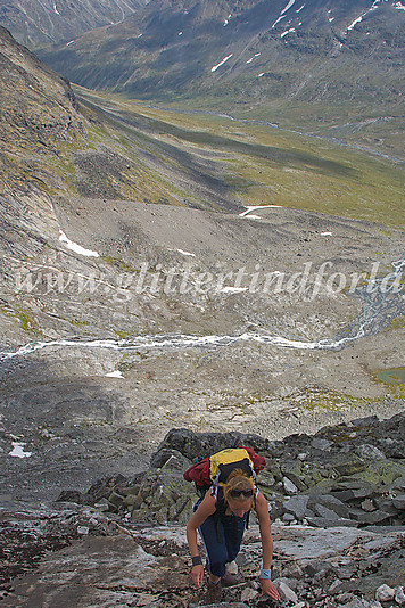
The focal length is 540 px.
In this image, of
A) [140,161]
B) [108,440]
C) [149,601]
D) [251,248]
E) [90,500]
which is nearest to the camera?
[149,601]

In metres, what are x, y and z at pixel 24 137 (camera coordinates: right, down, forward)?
(-21.29, -19.83, 65.98)

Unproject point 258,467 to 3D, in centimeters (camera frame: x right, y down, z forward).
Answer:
(72, 208, 676)

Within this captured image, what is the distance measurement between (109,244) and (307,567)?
52.9 metres

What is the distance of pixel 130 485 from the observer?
16054 mm

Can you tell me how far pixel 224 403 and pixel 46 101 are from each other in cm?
5275

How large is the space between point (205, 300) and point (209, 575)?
154ft

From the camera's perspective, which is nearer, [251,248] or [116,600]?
[116,600]

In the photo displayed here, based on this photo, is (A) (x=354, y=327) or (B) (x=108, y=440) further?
(A) (x=354, y=327)

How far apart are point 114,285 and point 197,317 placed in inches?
350

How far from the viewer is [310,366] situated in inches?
1753

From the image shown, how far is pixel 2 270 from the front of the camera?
49455 millimetres

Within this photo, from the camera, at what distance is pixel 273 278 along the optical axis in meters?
60.3

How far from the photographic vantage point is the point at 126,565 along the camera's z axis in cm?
943

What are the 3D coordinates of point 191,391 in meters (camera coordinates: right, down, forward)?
(-0.78, 6.36, 38.95)

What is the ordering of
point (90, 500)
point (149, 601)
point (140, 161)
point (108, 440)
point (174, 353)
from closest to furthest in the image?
point (149, 601) → point (90, 500) → point (108, 440) → point (174, 353) → point (140, 161)

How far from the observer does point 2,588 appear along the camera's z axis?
8.30 metres

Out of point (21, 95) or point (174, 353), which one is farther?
point (21, 95)

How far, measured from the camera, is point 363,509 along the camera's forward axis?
12.5m

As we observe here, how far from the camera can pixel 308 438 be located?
20993 millimetres

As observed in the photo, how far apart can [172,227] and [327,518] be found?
5481 cm

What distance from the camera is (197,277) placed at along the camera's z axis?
57.8m

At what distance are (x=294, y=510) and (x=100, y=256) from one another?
153 feet
